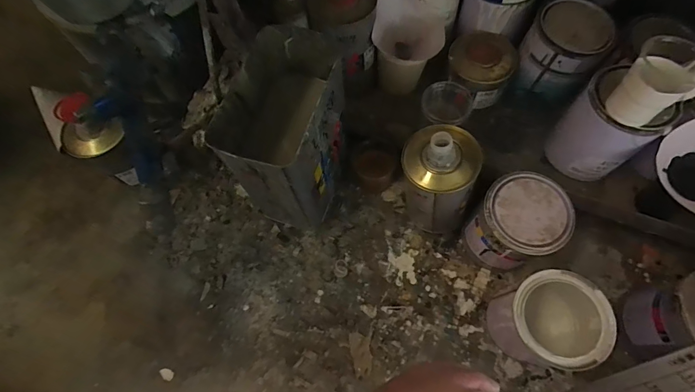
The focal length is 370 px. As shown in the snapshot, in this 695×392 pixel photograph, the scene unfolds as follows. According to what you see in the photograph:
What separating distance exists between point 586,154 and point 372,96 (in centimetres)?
34.2

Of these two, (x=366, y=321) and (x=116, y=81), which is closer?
(x=116, y=81)

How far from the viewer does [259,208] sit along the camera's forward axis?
63.1cm

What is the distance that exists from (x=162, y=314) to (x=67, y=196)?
28.9 cm

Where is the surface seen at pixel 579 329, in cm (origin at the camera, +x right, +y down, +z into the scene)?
(31.0, 17.8, 49.1)

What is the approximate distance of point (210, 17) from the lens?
0.492 metres

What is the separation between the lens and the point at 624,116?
42.8 cm

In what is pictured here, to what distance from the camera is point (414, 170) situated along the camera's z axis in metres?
0.476

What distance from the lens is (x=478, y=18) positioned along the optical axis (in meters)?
0.560

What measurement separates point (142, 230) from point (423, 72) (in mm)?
540

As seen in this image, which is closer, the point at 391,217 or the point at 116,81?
the point at 116,81

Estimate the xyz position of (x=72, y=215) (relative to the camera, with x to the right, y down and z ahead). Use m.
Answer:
(-0.480, 0.034, 0.640)

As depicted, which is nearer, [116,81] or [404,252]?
[116,81]

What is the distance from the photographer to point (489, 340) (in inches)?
20.76

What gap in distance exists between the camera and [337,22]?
1.660 feet

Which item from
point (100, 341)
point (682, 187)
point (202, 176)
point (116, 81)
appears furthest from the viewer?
point (202, 176)

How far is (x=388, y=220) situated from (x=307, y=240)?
0.138 metres

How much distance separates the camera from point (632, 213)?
53.9 centimetres

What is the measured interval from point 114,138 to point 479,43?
0.549m

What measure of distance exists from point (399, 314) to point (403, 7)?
18.48 inches

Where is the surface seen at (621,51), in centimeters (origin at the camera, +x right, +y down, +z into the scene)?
(37.6, -19.9, 50.5)

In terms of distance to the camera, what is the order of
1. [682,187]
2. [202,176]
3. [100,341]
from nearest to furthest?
[682,187] < [100,341] < [202,176]

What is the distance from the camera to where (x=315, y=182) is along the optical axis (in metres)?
0.492
